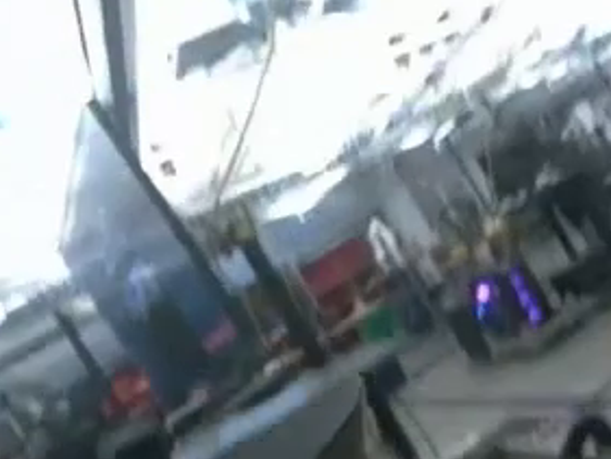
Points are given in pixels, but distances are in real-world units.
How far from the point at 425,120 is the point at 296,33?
112.3 cm

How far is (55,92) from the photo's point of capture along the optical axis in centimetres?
479.4

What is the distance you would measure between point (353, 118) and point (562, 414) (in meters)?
2.811

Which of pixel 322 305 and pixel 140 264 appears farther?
pixel 322 305

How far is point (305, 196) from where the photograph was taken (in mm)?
5456

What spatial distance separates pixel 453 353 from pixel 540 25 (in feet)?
8.726

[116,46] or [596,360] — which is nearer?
[596,360]

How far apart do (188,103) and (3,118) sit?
1137 millimetres

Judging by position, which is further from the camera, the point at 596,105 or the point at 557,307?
the point at 596,105

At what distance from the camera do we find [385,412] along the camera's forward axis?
1570mm

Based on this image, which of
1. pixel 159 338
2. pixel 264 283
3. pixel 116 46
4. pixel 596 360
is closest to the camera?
pixel 159 338

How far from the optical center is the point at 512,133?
5326 mm

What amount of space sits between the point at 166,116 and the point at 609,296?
341.8 centimetres

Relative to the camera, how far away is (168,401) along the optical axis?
4.650 ft

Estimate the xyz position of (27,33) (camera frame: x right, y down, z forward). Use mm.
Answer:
(-1569, -1118, 4486)

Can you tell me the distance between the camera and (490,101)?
532.5 cm

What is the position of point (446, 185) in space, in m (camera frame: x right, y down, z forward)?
(1.099, -0.333, 5.372)

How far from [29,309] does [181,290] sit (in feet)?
13.774

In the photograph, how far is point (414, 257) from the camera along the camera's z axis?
5422 mm

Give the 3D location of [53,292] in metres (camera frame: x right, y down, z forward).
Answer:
(-1.641, 0.434, 5.021)

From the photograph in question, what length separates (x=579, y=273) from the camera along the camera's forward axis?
4.934 meters

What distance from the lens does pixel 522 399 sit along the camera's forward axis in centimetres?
401.9

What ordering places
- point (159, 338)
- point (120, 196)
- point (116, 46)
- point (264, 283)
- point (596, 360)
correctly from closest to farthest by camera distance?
1. point (120, 196)
2. point (159, 338)
3. point (264, 283)
4. point (596, 360)
5. point (116, 46)
